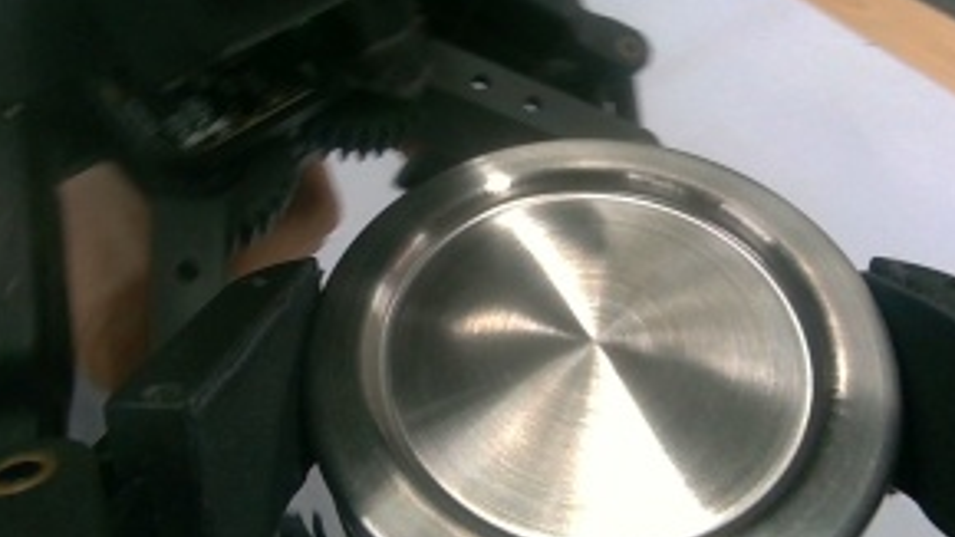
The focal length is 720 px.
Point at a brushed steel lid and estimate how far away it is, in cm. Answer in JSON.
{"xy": [600, 387], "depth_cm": 7.6}
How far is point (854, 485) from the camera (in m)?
0.070
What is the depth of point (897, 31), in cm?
46.6
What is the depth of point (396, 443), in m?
0.072
